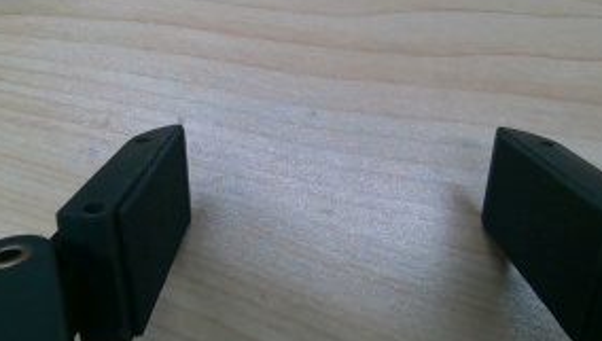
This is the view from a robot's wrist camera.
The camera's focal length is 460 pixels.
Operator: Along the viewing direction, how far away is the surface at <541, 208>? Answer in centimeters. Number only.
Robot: 7.6
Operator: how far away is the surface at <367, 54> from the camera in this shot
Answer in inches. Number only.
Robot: 5.0
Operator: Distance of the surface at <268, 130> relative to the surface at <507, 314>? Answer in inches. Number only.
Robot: 2.7
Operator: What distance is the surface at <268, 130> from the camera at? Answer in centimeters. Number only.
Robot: 11.7
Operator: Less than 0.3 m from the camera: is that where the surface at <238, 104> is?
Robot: Yes.
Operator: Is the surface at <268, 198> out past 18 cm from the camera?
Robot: No.
